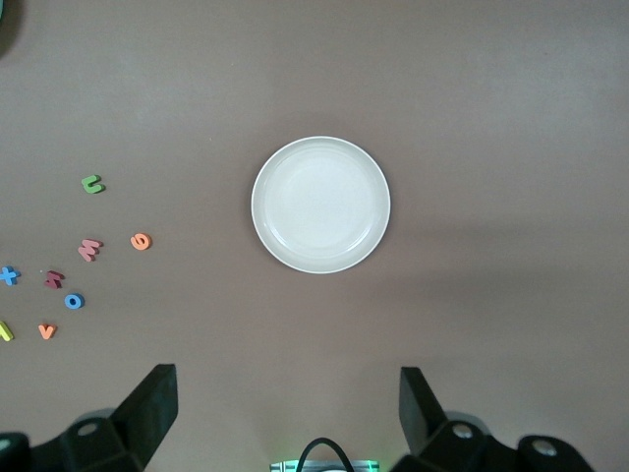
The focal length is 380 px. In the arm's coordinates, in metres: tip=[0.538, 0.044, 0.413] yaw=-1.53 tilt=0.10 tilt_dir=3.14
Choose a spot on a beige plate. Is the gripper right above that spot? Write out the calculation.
Beige plate: pixel (321, 206)
Where the gripper would land: (308, 218)
Offset right in the picture ≈ 0.021 m
Offset up in the picture ≈ 0.018 m
Picture right, in the arm's axes = (cos(yaw), sin(yaw)) = (cos(-1.53), sin(-1.53)) = (0.041, -0.999)
Picture up, in the arm's axes = (-sin(yaw), cos(yaw)) = (0.999, 0.041)
Move = offset right * picture right + offset up * picture up = 0.021 * (0.041, -0.999) + 0.018 * (0.999, 0.041) = (0.019, -0.020) m
Target = tip + move = (0.538, 0.044) + (0.019, -0.020) = (0.557, 0.024) m
Distance to move = sqrt(0.019^2 + (-0.020)^2) = 0.028 m
Lined up (within 0.02 m)? 0.028 >= 0.02, so no
